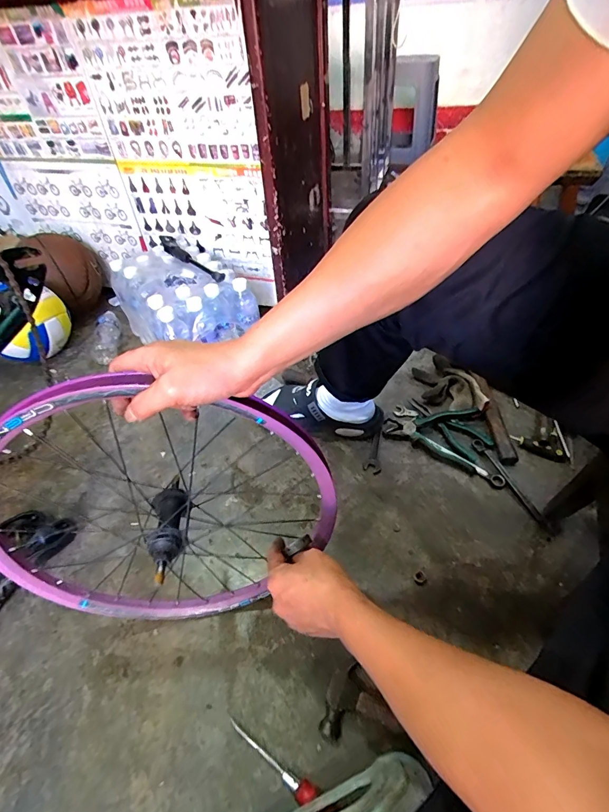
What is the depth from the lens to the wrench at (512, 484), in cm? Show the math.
Edge pixels: (474, 440), (554, 535)
Actual size across the view ≈ 22.8 cm
Apparent size = √((554 - 474)² + (535 - 440)²) = 124 px
Focal length ≈ 390 px
Depth = focal length × actual size / apparent size = 390 × 22.8 / 124 = 71.7 cm
